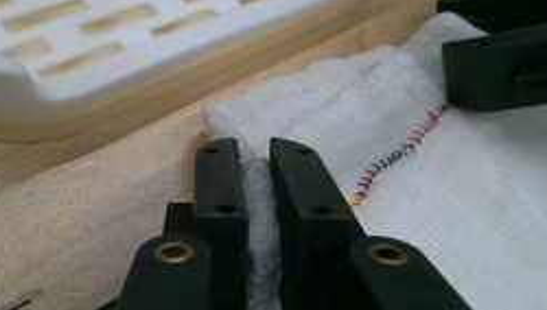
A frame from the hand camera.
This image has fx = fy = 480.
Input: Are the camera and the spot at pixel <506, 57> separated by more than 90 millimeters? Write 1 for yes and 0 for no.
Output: 1
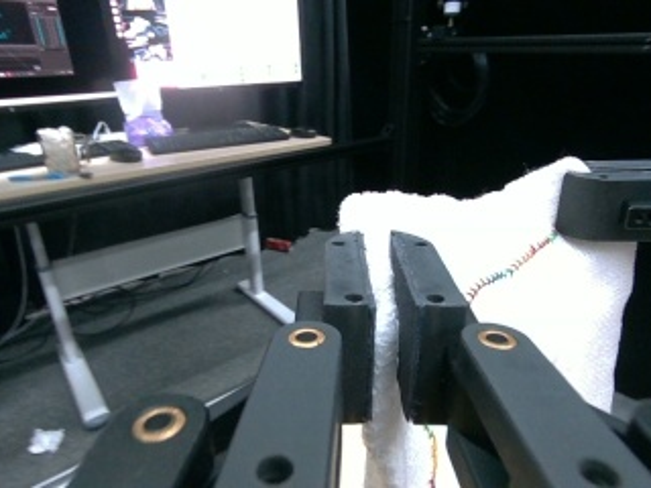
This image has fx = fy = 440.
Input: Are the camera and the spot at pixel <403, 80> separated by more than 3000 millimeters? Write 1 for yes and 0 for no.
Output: 0
